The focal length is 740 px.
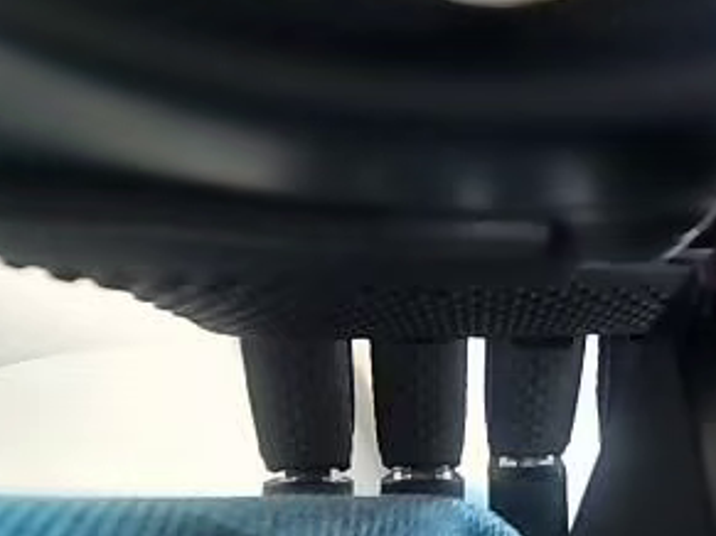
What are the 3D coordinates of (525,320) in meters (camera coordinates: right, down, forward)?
(0.020, 0.006, 0.089)

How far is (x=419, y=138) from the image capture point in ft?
0.19

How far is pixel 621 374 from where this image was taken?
0.268ft

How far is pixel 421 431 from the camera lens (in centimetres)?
13.3

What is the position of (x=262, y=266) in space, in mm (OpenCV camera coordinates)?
(-9, 0, 72)

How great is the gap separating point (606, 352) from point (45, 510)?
0.07 metres

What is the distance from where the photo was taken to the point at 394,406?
13.0 cm

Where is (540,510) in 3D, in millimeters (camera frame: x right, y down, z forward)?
(33, 45, 130)

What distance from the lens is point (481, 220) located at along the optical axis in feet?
0.21

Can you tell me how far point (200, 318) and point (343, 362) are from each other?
4.4 cm

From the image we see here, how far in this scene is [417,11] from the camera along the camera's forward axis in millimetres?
53

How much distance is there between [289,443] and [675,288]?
0.08 metres

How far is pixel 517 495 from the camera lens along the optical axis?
13.3cm

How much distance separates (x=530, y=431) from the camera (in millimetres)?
129

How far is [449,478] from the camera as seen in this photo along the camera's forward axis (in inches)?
5.46

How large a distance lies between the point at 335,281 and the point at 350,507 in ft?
0.12

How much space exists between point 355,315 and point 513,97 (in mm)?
37
